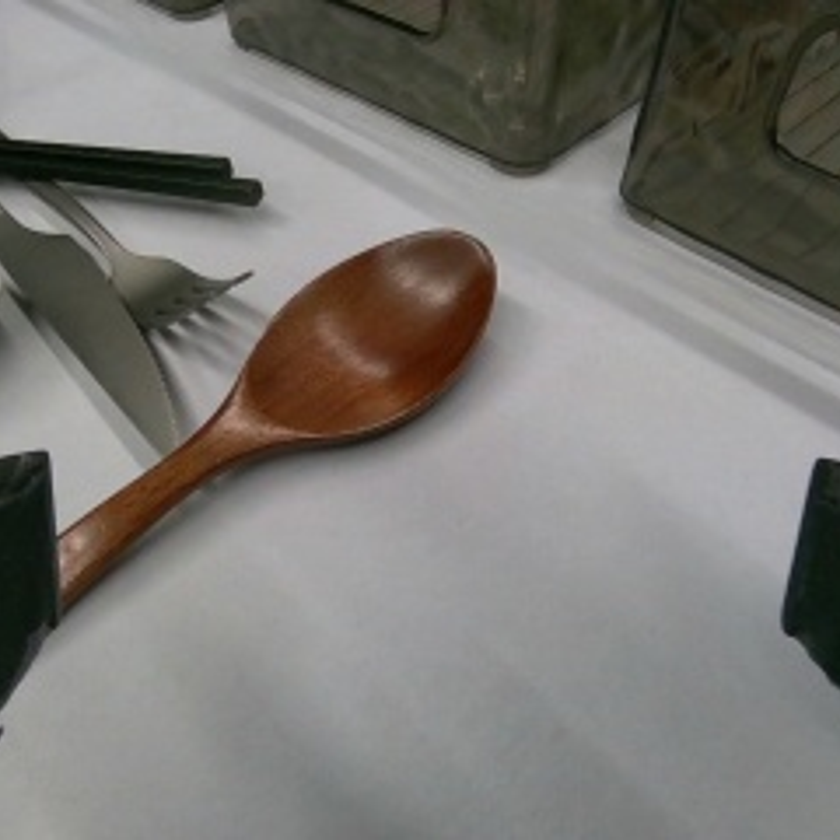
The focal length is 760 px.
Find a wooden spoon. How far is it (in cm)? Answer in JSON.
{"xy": [365, 344], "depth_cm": 17.0}
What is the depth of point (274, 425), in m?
0.163
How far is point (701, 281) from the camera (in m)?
0.192
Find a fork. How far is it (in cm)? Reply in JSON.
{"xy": [166, 288], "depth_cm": 20.2}
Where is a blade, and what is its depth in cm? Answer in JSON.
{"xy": [50, 267], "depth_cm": 20.9}
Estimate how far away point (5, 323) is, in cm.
20.2
